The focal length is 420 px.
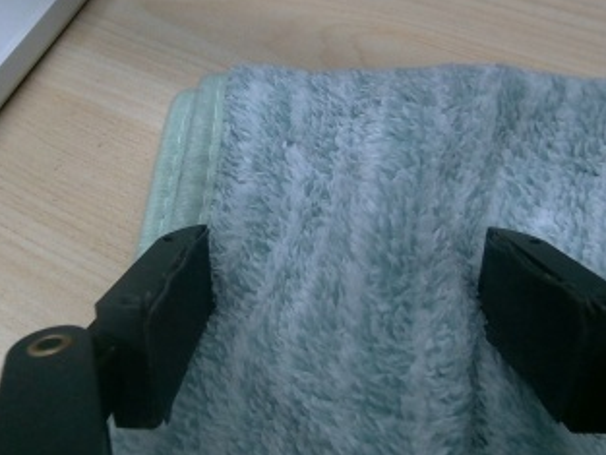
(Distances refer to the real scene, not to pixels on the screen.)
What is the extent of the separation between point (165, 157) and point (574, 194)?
0.110 metres

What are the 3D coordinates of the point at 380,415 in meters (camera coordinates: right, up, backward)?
(0.016, -0.039, -0.086)

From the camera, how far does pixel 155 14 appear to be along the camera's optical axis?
0.167m

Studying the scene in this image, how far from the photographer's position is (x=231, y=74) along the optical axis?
12.0cm

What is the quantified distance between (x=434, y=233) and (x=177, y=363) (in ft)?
0.205

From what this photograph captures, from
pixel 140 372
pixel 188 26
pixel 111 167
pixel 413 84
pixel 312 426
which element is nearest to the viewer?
pixel 140 372

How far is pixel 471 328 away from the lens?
83 mm

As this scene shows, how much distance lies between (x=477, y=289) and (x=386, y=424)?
0.110ft

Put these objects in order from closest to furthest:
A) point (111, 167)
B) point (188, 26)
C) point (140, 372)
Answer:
point (140, 372), point (111, 167), point (188, 26)

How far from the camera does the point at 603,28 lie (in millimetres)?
161

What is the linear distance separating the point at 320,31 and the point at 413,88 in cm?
6.7

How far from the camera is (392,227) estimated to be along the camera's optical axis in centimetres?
9.9

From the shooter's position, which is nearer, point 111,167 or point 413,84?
point 413,84

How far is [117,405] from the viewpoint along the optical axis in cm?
6.6

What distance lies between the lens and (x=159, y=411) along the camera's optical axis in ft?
0.220

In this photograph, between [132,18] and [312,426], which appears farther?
[132,18]

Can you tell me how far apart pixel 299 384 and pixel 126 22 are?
0.153 metres

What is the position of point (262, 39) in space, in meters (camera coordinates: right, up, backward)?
(-0.015, 0.071, -0.159)

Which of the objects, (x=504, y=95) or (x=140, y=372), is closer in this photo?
(x=140, y=372)

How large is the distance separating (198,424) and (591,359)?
0.071 metres

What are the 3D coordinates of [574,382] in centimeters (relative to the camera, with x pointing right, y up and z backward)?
(4.1, -2.4, -6.3)

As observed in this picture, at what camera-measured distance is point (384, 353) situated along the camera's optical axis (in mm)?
90

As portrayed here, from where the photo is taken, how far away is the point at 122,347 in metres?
0.064
